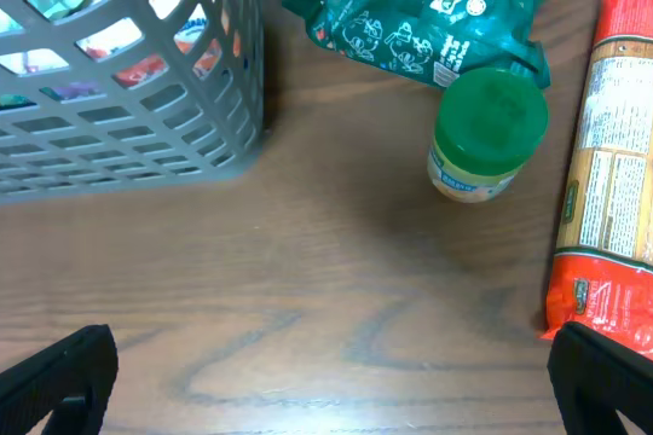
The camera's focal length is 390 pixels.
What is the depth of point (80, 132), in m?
0.21
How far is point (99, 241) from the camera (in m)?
0.34
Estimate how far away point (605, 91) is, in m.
0.30
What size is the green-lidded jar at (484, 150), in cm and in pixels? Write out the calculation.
Real span ≈ 9.3 cm
Endpoints: (472, 202), (505, 70)
Apparent span = √((505 - 472)² + (202 - 70)²) = 136 px
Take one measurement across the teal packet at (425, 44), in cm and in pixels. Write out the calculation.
Real span ≈ 18.4 cm
Endpoints: (317, 44), (539, 44)
Apparent span = 539 - 317 = 222 px
